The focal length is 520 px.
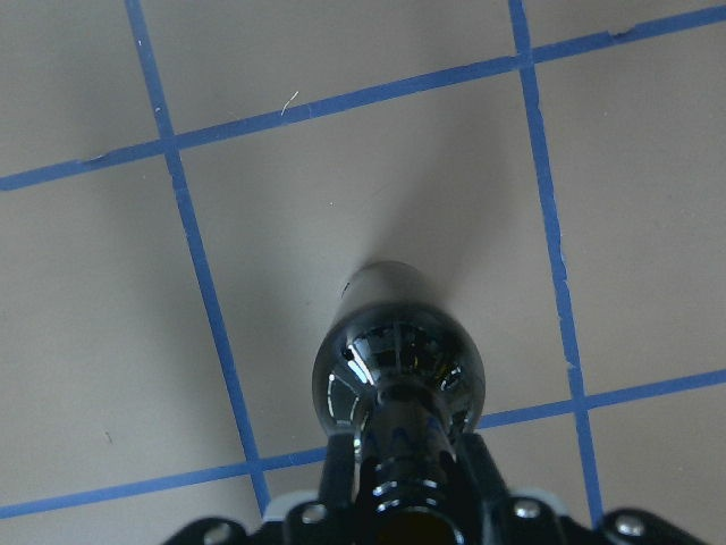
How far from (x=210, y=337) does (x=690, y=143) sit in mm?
351

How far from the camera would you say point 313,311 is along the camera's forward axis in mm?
369

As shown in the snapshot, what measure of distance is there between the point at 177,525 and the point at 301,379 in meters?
0.15

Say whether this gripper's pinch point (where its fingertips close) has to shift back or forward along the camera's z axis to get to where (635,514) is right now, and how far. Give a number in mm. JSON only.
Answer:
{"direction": "back", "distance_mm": 51}

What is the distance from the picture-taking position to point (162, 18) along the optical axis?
13.40 inches

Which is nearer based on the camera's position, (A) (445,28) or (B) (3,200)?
(A) (445,28)

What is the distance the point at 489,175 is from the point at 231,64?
18.5 centimetres

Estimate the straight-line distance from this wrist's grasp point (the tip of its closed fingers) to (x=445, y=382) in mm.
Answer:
48

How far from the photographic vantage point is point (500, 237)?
35.6 cm

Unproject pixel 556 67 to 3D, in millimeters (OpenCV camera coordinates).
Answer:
(120, -130, 337)

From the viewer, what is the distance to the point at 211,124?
0.35 meters

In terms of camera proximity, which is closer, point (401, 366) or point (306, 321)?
point (401, 366)

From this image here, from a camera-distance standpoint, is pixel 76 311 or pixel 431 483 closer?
pixel 431 483

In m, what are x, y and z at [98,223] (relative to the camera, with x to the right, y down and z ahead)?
(-0.189, -0.032, 0.364)

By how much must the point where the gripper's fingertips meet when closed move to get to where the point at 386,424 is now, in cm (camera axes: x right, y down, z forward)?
(-0.6, -1.2, 0.2)

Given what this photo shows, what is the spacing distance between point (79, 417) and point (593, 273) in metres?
0.39

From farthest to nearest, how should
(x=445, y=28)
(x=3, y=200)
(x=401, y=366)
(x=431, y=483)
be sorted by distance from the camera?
(x=3, y=200) → (x=445, y=28) → (x=401, y=366) → (x=431, y=483)

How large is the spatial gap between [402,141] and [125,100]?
0.19 m

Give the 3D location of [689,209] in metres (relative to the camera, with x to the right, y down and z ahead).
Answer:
(0.213, -0.040, 0.349)

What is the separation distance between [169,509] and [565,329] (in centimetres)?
32.3

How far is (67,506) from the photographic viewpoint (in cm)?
40.1

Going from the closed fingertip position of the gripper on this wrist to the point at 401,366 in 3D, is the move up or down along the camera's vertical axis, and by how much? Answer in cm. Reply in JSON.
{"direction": "up", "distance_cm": 2.3}

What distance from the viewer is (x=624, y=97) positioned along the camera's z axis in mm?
339

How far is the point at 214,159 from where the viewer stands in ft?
1.16

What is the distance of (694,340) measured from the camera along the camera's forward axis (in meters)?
0.36

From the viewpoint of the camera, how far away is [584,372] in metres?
0.37

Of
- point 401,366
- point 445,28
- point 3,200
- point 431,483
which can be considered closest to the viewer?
point 431,483
